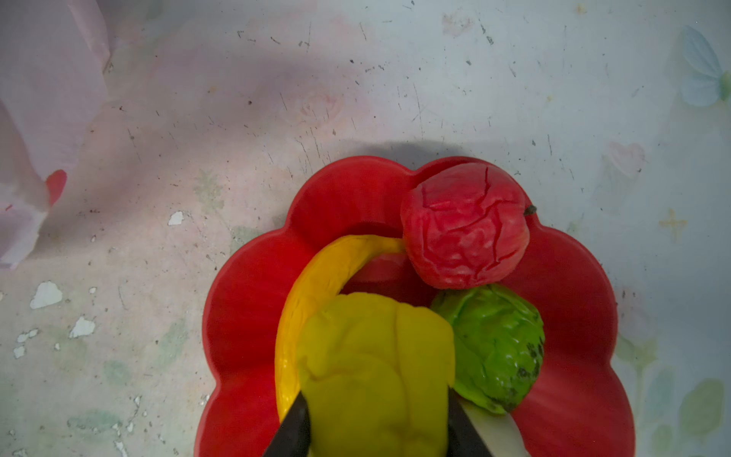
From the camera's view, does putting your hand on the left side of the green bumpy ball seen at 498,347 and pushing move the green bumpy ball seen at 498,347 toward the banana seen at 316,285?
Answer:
no
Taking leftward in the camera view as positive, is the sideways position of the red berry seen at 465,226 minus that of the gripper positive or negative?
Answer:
negative
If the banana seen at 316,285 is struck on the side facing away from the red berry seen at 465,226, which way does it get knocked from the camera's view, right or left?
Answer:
right
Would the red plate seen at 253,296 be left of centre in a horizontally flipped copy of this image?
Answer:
no
